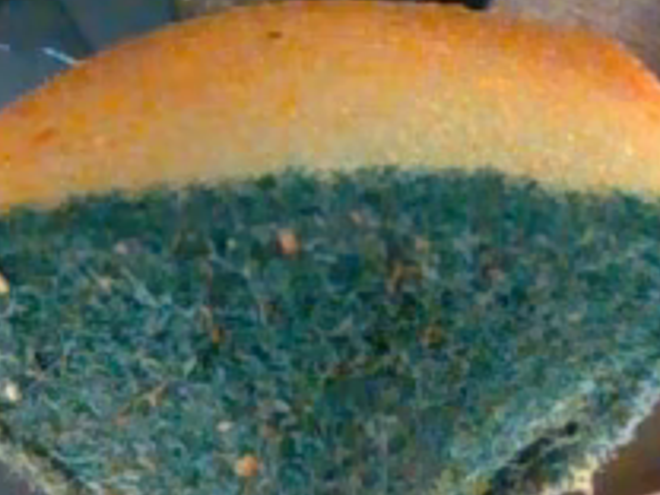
The z-distance from the camera to the surface at (x=61, y=401) is 3 in.
In this photo, of the surface at (x=39, y=71) and the surface at (x=122, y=293), the one closer to the camera is the surface at (x=122, y=293).
The surface at (x=474, y=157) sits 3 in from the camera.
The distance between the lens and the surface at (x=290, y=112) is 3 in.
The picture puts the surface at (x=502, y=283) at a depth of 3 in.
